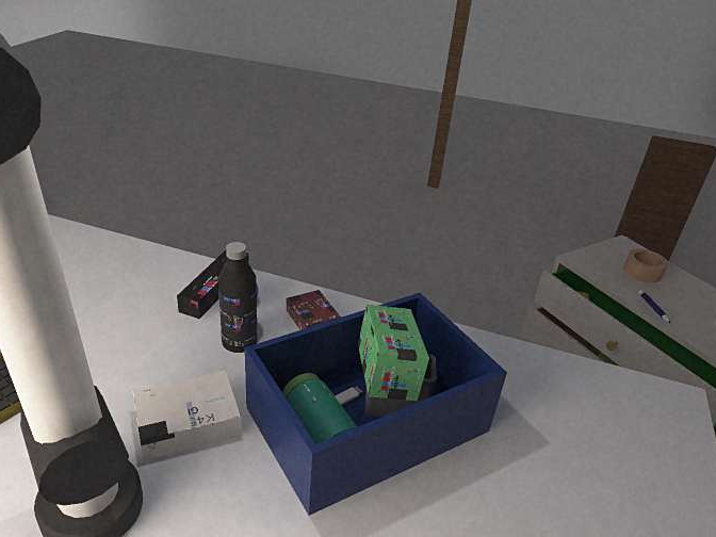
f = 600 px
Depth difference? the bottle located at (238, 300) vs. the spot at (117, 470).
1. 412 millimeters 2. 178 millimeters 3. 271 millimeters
3
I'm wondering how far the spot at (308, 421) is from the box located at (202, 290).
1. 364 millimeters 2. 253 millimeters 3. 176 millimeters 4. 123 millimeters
1
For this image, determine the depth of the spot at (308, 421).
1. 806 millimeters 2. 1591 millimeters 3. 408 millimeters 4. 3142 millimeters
1
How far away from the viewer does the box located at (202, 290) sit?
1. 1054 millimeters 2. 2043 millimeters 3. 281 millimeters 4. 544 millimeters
1
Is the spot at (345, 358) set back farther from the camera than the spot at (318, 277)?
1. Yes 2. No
2
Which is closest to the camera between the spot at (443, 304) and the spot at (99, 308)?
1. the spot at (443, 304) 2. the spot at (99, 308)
2
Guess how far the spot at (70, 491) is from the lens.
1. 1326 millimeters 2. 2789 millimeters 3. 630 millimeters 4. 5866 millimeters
3
